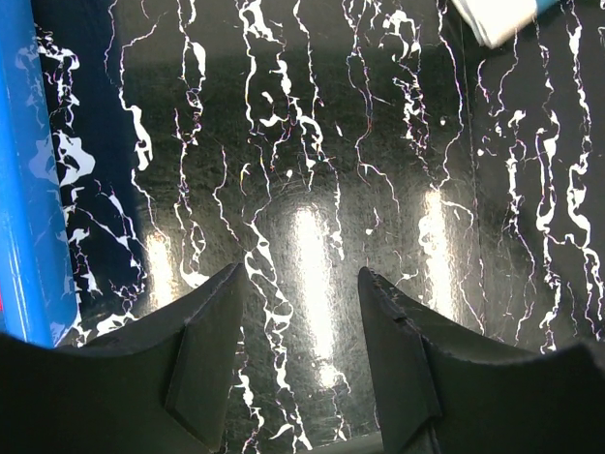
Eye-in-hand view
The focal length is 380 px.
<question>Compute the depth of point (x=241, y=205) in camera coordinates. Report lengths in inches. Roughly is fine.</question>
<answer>13 inches</answer>
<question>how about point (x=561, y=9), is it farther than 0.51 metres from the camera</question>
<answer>no</answer>
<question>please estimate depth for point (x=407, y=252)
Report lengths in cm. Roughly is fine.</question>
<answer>36 centimetres</answer>
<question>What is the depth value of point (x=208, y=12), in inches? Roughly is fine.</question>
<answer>12 inches</answer>
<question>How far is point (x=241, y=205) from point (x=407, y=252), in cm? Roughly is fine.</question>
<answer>16 centimetres</answer>
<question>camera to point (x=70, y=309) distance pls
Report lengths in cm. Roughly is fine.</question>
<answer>29 centimetres</answer>
